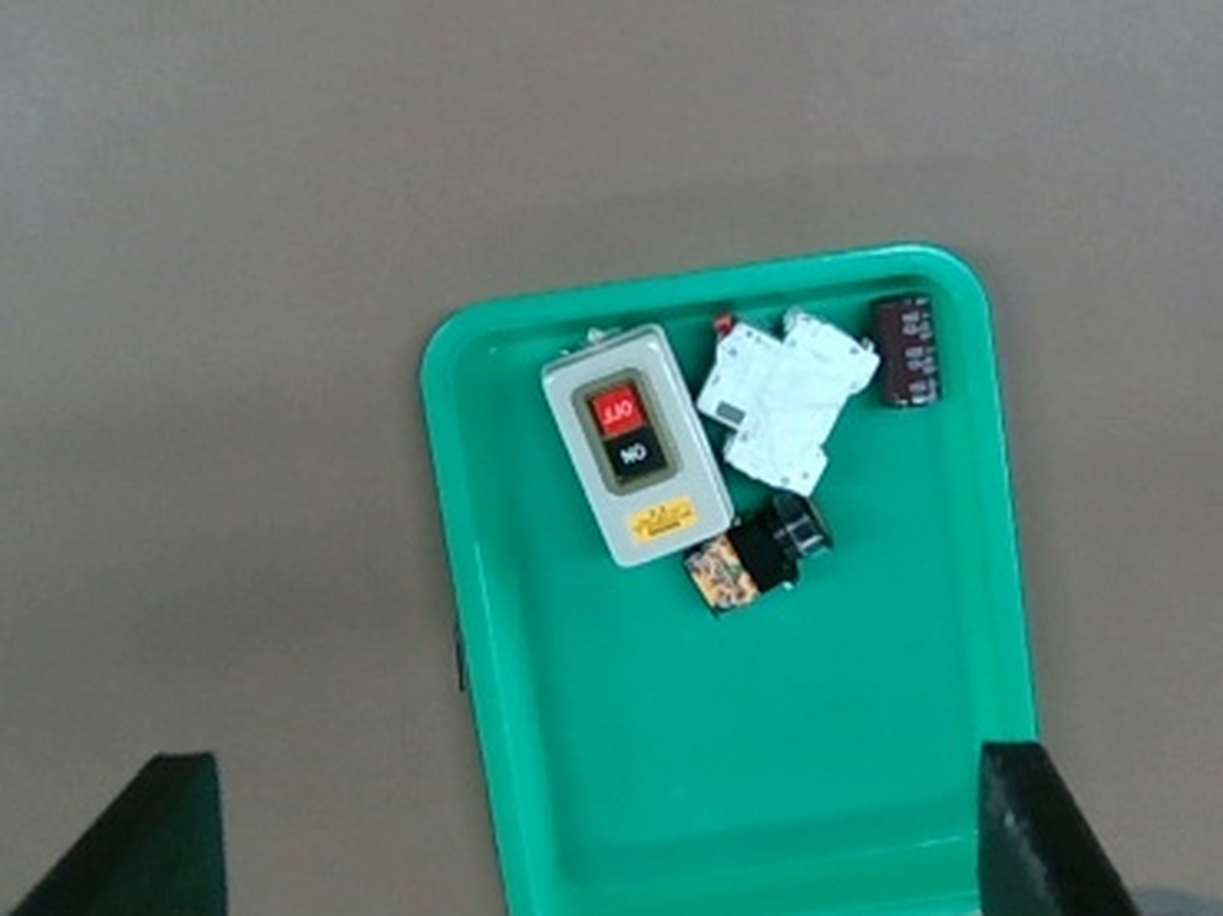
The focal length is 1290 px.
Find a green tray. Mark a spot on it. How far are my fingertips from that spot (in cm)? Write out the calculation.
Where the fingertips would meet: at (607, 773), depth ≈ 16.4 cm
Green tray: at (748, 778), depth ≈ 63.9 cm
Forward = object depth - fingertip depth = 63.9 - 16.4 = 47.5 cm
Right of the fingertips ≈ 4.1 cm
Down from the fingertips ≈ 18.3 cm
Straight-line distance = √(forward² + right² + down²) = √(47.5² + 4.1² + 18.3²) = 51.1 cm
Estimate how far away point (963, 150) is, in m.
0.605
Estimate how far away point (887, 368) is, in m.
0.596
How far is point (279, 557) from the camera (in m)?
0.623
